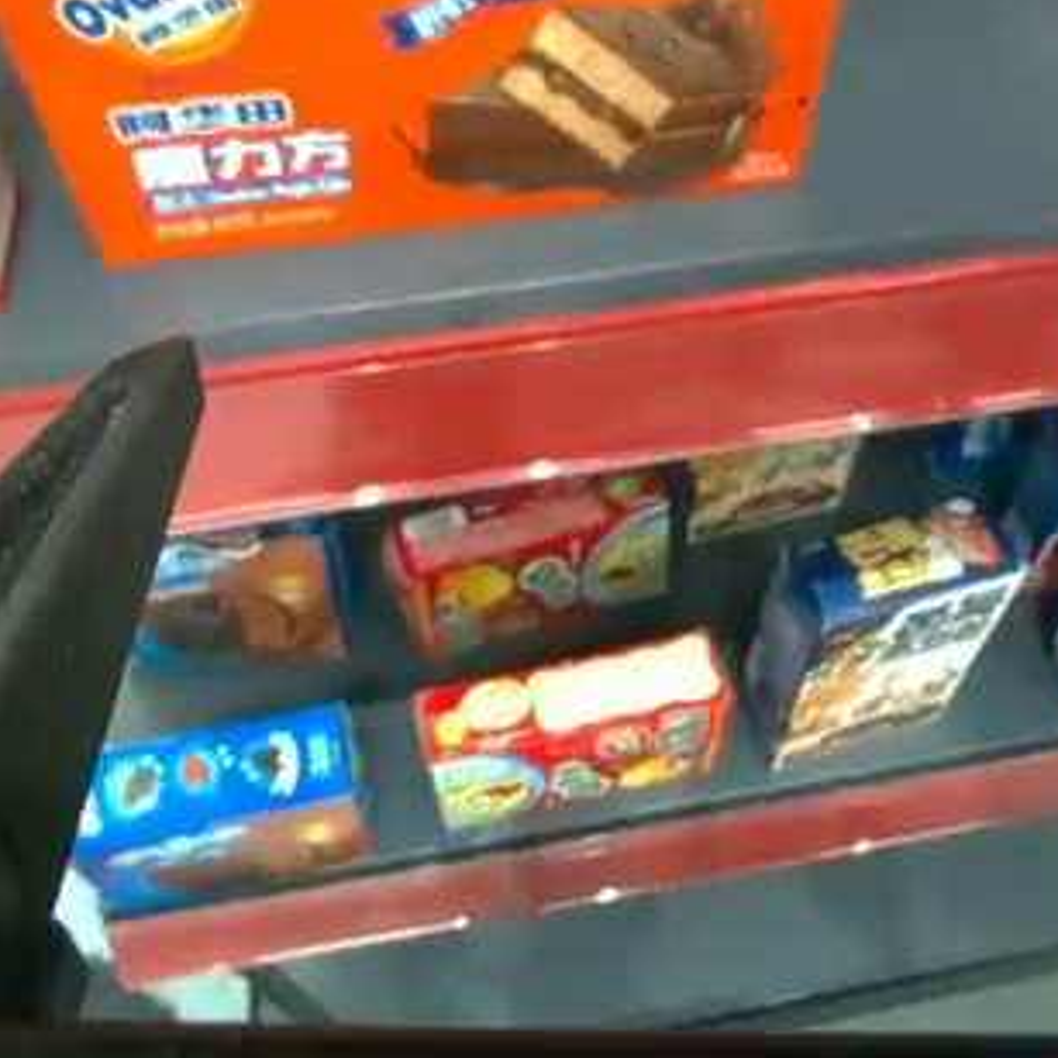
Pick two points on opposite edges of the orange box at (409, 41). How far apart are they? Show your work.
Physical span: about 18.6 cm
Opposite edges: (8, 41), (828, 41)
Apparent span = 828 - 8 = 820 px
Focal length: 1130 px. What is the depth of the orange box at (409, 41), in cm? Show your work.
Distance = focal length * physical span / apparent span = 1130 * 18.6 / 820 = 25.6 cm
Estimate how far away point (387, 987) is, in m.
1.016
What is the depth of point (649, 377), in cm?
30.2
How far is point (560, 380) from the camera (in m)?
0.299
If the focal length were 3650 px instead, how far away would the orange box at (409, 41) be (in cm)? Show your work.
Distance = focal length * physical span / apparent span = 3650 * 18.6 / 820 = 82.8 cm
